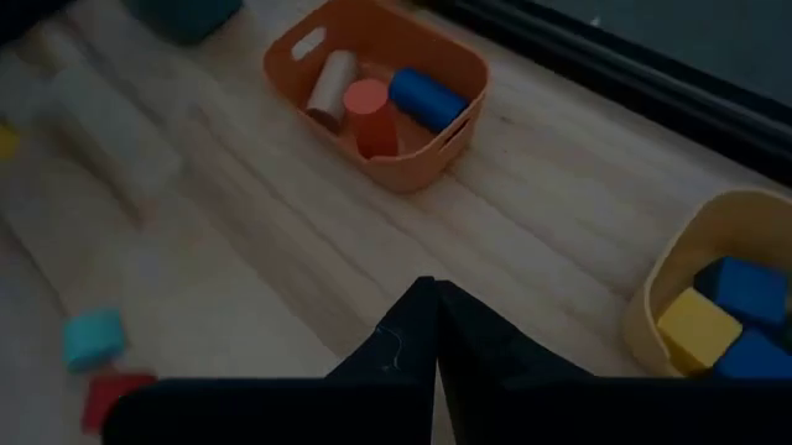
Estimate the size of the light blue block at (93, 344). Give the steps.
Actual size ≈ 3.5 cm
Edges: (86, 314), (99, 364)
Size in pixels = √((99 − 86)² + (364 − 314)²) = 52 px
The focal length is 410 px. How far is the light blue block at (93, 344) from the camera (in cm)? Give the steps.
Depth = focal length × actual size ÷ size in pixels = 410 × 3.5 ÷ 52 = 27.6 cm
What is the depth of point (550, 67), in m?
0.328
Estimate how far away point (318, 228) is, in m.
0.295
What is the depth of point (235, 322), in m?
0.272
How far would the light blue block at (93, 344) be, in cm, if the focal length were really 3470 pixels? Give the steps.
Depth = focal length × actual size ÷ size in pixels = 3470 × 3.5 ÷ 52 = 233.6 cm
